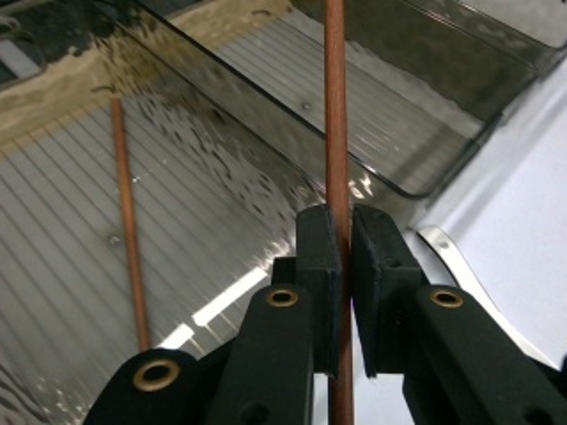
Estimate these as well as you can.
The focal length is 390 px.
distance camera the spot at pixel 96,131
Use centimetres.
Approximately 28.7cm.
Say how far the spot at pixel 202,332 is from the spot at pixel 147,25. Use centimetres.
Approximately 19.5cm.
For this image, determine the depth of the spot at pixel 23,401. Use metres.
Approximately 0.183m.
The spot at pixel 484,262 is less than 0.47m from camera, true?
Yes.
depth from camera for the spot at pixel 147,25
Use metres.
Approximately 0.253m.
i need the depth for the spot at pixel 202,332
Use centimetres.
Approximately 21.5cm.
